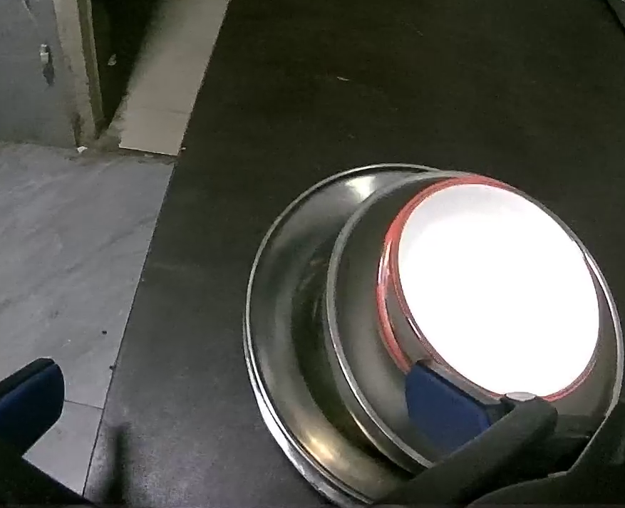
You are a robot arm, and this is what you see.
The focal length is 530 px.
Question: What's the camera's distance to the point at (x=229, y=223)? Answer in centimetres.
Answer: About 25.7 centimetres.

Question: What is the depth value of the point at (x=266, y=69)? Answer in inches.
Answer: Around 12.7 inches.

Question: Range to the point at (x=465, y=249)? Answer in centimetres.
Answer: 18.4 centimetres.

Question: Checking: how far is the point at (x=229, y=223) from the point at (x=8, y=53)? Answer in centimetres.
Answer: Around 97.7 centimetres, point to point.

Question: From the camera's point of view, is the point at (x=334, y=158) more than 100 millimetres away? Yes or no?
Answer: Yes

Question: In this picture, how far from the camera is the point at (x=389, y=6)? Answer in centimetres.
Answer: Roughly 39.2 centimetres from the viewpoint.

